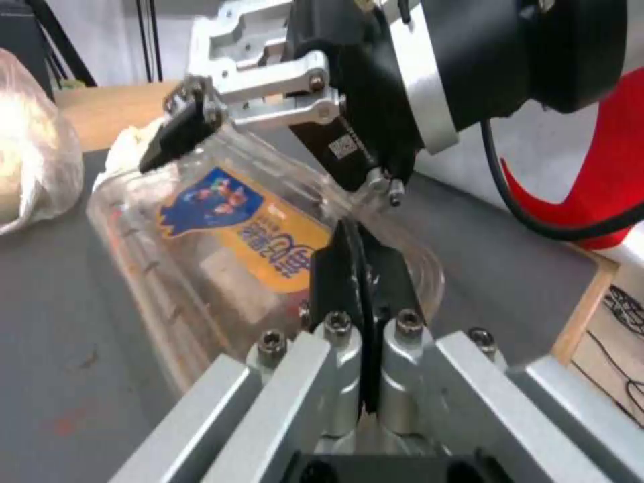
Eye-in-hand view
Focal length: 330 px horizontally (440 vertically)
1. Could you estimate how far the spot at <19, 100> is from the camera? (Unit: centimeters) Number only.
21.4
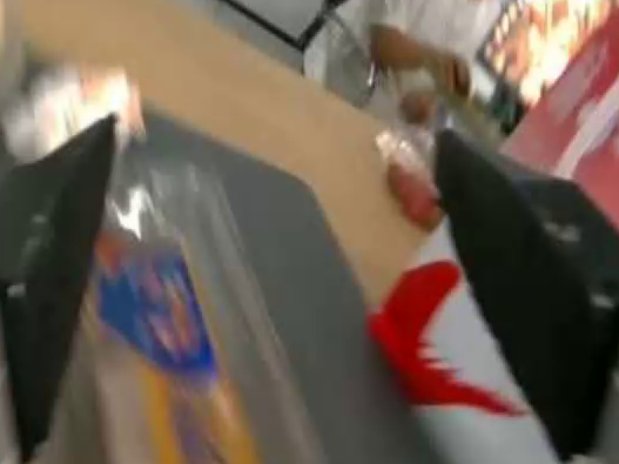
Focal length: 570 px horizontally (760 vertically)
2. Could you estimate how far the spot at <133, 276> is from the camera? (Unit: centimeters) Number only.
31.4
